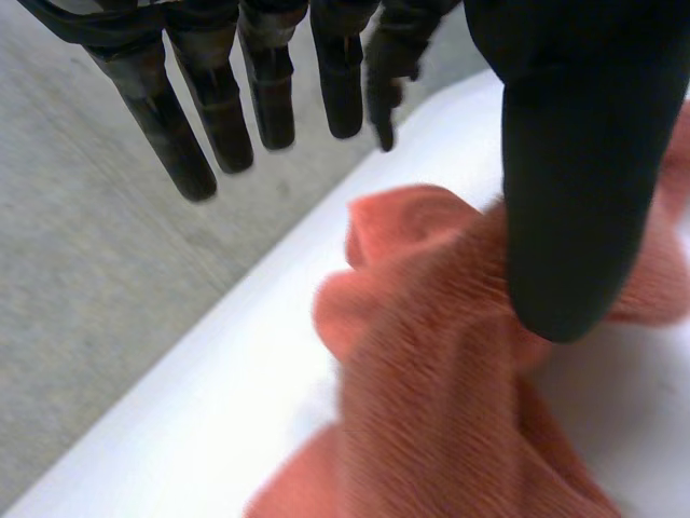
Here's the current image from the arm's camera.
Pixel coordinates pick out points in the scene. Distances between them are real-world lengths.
What distance separates pixel column 121, row 201 from pixel column 228, row 314?
=> 25.0cm.
Is pixel column 98, row 281 at a shallower depth than pixel column 635, row 441?
=> No.
Find the distance between pixel column 121, row 201 and the camera.
=> 67.5cm.
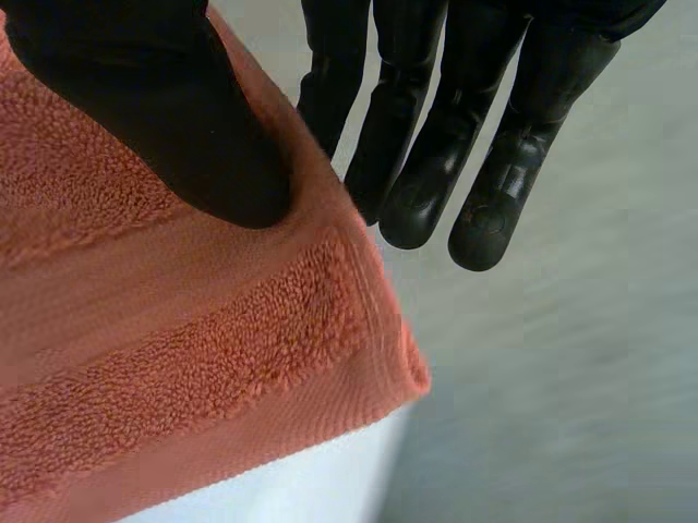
What distance separates pixel column 664, row 76 from pixel column 276, row 70?
=> 45.7cm.
Find the distance between pixel column 385, row 472 and the camera.
=> 44.8cm.
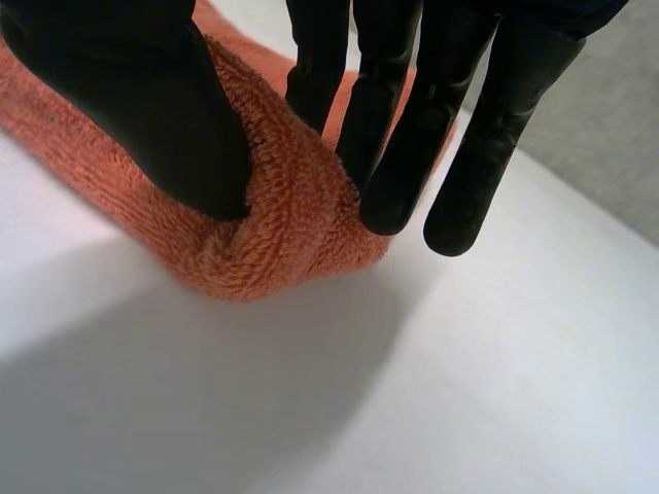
What distance separates pixel column 614, row 84 from pixel column 542, row 105?
=> 8.5cm.
Find the distance between pixel column 560, row 155 and the camera.
=> 58.1cm.
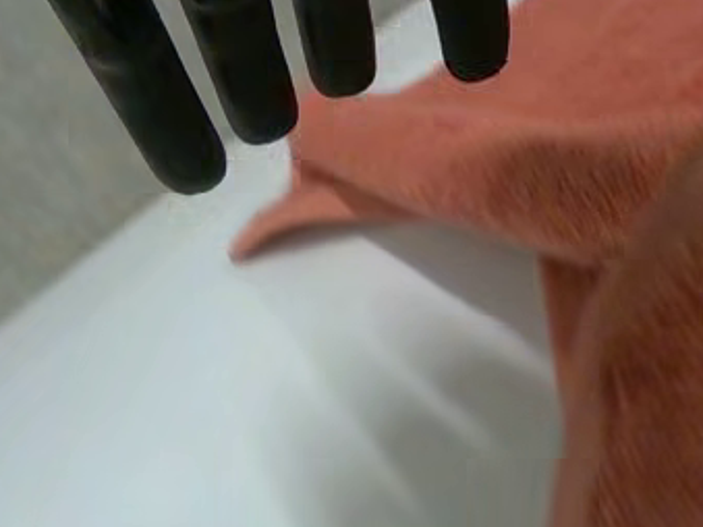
What distance separates pixel column 52, row 115 from pixel column 46, row 386?
=> 24.2cm.
Find the distance between pixel column 156, row 185 and the camera.
=> 66.2cm.
